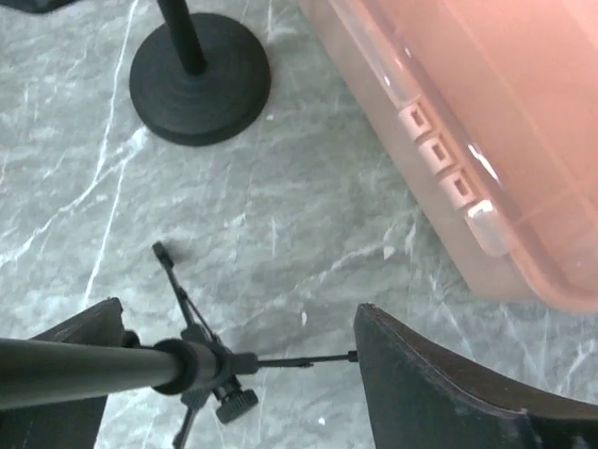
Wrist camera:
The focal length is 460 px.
* **the tripod stand at 237,399 camera depth (inches):** 9
